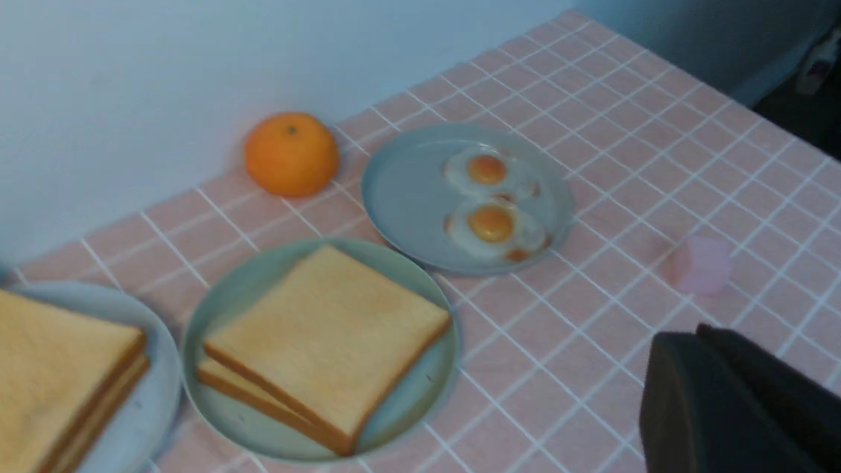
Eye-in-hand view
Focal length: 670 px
Regardless of distance from the camera, which is larger, the fried egg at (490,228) or the top slice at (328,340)? the top slice
If the robot picked up the fried egg, which horizontal direction would it need to carry it to reach the mint-green plate at (268,438)? left
What camera-frame translation would place the mint-green plate at (268,438) exactly where the top slice at (328,340) is (left/right, up/down, forward/back)? (Unit: centimeters) Roughly is fine. 4 centimeters to the right; 6 centimeters up; 2 centimeters forward
Based on the image, is the orange at (291,151) more than 10 centimeters across? Answer yes or no. no
To get the orange at (291,151) onto the mint-green plate at (268,438), is the required image direction down or up? down
What horizontal direction, left or right, takes the fried egg to the orange at (291,151) in this picture? left
